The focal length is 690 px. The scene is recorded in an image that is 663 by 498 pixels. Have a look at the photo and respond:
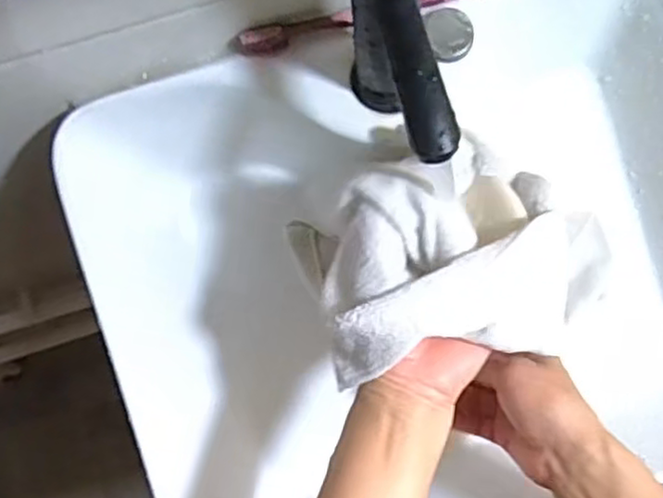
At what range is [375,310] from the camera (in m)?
0.393

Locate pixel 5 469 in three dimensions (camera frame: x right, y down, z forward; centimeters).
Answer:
(-60.0, 41.7, 131.5)

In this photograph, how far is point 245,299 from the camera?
23.74 inches

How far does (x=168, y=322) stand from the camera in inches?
21.82

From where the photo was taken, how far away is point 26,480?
4.304ft

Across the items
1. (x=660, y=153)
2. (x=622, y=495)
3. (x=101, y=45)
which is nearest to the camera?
(x=622, y=495)

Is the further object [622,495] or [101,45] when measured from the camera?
[101,45]

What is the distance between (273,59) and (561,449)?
33.0 centimetres

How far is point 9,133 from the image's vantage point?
55.7 cm

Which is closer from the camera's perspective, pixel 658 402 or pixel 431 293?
pixel 431 293

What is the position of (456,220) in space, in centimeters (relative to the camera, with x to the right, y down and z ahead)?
(7.6, -1.5, 41.8)

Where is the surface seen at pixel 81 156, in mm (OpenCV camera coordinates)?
(-171, -59, 528)

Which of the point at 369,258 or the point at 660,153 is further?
the point at 660,153

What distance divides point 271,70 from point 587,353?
32.5 cm

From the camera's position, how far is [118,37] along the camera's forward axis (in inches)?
19.07

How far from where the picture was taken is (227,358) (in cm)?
59.6

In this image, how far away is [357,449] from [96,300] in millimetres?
236

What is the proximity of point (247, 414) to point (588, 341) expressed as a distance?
0.964 feet

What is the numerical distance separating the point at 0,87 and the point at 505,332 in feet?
1.192

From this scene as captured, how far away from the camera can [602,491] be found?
0.377 meters

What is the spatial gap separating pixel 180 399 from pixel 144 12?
259 mm

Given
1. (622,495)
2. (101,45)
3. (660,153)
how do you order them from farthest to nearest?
1. (660,153)
2. (101,45)
3. (622,495)

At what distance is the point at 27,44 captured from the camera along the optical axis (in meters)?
0.474
